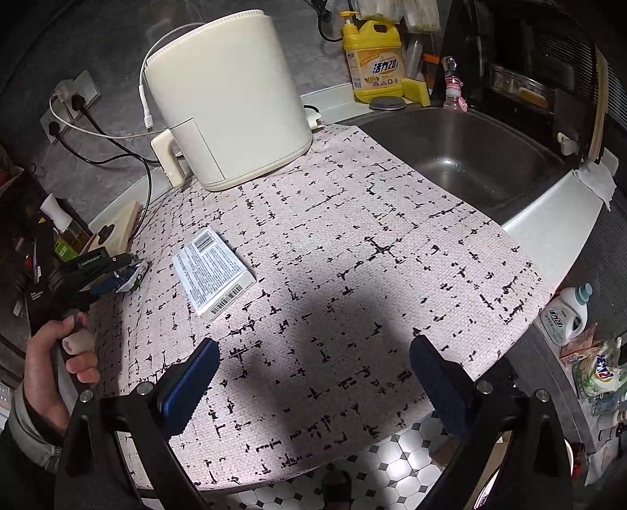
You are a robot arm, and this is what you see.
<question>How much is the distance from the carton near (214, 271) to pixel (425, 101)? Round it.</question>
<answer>54 centimeters</answer>
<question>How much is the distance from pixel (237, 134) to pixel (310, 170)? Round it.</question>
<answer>11 centimeters</answer>
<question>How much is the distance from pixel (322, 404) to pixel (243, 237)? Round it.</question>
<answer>20 centimeters</answer>
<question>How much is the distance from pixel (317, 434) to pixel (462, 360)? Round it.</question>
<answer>12 centimeters</answer>
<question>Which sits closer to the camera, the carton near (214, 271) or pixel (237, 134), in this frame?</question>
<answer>the carton near (214, 271)</answer>
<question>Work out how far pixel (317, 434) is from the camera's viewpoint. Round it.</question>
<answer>14 centimeters</answer>
